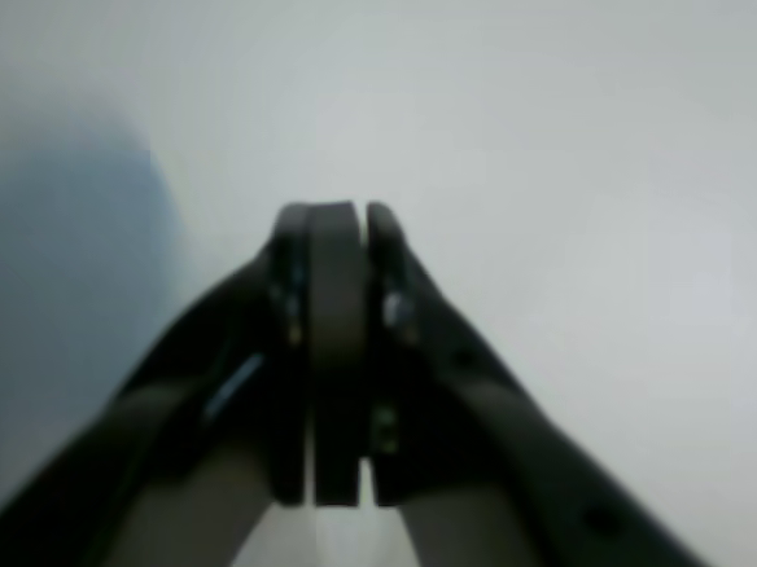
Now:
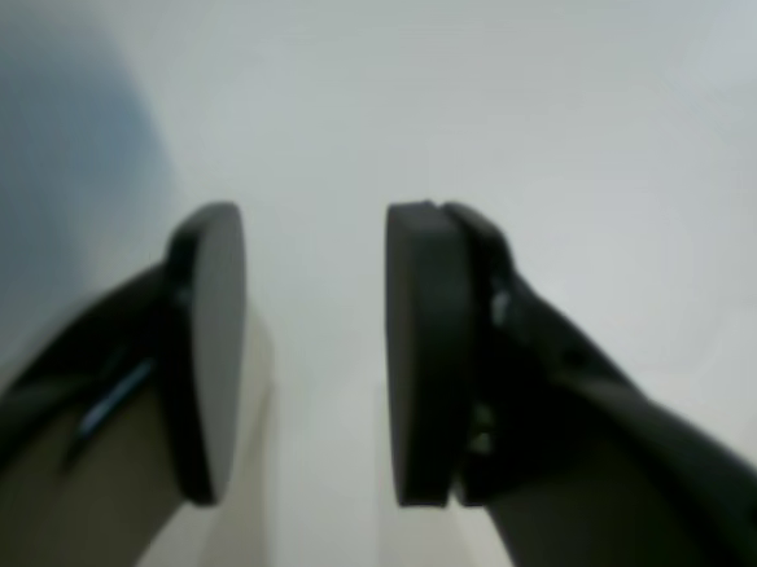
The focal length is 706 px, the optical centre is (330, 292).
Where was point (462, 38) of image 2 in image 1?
[374, 98]
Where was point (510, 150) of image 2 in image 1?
[441, 196]
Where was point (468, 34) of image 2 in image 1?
[380, 93]
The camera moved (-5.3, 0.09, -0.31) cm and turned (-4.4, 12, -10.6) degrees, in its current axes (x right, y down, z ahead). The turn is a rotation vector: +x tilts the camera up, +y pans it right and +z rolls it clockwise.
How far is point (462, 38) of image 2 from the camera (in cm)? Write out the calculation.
Same point in image 1: (374, 98)
Lens distortion: small
With the camera's turn undone = (374, 98) rotated by (4.4, -12, 10.6) degrees = (267, 36)
Shift in x = 267 - 462 = -195 px
Pixels from centre = 267 - 330 = -63 px
Depth = (focal length × move right - pixels from centre × move ahead) / shift = (706 × (-5.3) - (-63) × (-0.31)) / (-195) = (-3741.8 - 19.53) / (-195) = -3761.33 / (-195) = 19.3 cm
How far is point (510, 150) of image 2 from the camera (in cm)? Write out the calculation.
Same point in image 1: (441, 196)
Lens distortion: small
With the camera's turn undone = (441, 196) rotated by (4.4, -12, 10.6) degrees = (314, 150)
Shift in x = 314 - 510 = -196 px
Pixels from centre = 314 - 330 = -16 px
Depth = (focal length × move right - pixels from centre × move ahead) / shift = (706 × (-5.3) - (-16) × (-0.31)) / (-196) = (-3741.8 - 4.96) / (-196) = -3746.76 / (-196) = 19.1 cm
